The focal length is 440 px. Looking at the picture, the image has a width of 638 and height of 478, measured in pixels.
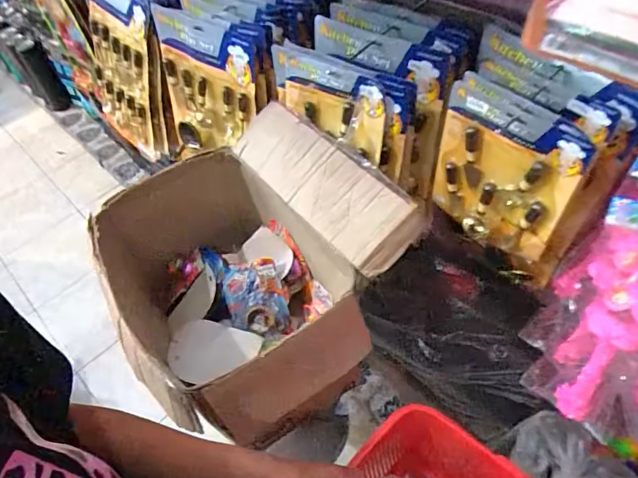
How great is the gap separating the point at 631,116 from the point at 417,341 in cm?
73.5

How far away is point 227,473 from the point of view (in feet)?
1.706

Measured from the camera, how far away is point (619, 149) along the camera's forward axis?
0.619m

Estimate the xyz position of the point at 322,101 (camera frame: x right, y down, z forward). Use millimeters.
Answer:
(6, -250, 799)

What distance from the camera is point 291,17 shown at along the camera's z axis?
34.08 inches

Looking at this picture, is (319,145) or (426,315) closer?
(319,145)

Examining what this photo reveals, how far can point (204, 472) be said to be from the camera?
1.700 ft

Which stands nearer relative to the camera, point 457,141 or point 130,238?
point 457,141

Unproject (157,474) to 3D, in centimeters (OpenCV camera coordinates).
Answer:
(-18.8, 27.4, 51.3)

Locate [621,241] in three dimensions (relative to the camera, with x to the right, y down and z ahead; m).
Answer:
(0.421, 0.004, 0.613)

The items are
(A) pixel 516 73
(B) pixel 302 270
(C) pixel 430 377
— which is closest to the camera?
(A) pixel 516 73

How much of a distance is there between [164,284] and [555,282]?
83.3cm

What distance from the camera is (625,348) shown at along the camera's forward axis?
570 millimetres

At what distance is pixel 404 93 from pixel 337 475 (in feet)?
1.851

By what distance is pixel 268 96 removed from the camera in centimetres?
92.0

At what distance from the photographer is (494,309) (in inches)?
43.09

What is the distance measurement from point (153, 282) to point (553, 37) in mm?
902

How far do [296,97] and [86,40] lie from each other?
1.086 meters

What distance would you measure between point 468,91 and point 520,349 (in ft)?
2.242

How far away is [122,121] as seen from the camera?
4.184 ft

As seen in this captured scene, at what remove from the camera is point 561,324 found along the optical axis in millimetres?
769

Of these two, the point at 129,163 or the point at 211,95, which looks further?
the point at 129,163

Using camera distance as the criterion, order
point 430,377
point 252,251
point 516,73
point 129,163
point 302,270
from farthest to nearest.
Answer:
point 129,163
point 430,377
point 252,251
point 302,270
point 516,73
